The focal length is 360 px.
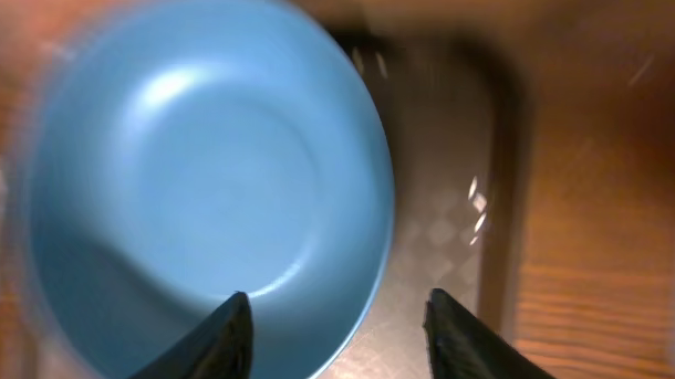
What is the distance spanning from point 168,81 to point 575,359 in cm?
25.8

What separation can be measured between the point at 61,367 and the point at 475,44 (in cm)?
32.2

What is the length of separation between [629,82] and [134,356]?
279 millimetres

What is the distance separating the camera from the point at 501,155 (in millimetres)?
179

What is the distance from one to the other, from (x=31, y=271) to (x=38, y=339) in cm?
8.8

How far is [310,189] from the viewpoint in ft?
0.630

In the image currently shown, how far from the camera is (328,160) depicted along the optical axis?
0.184m

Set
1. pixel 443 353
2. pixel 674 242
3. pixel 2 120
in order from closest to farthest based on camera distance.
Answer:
pixel 443 353, pixel 674 242, pixel 2 120

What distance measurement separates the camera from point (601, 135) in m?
0.170

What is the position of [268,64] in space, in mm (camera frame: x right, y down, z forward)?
(-36, -64, 184)

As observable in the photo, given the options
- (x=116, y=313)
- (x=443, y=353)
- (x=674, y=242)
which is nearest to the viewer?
(x=443, y=353)

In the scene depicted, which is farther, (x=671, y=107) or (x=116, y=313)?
(x=116, y=313)

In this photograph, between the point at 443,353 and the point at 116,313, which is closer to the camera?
the point at 443,353

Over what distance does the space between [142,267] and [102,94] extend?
0.102 meters

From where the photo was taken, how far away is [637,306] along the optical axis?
167 millimetres

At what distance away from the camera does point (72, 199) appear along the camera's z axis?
0.200 meters

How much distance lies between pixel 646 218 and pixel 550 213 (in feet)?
0.132

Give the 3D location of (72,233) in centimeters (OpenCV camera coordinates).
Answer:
(-15.1, 2.5, 20.0)

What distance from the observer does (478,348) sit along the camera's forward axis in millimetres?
66

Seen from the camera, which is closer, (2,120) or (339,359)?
(339,359)

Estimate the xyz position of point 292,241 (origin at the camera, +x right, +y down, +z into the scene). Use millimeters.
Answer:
(-25, 28, 196)

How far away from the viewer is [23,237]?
187mm

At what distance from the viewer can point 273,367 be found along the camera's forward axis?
164 millimetres
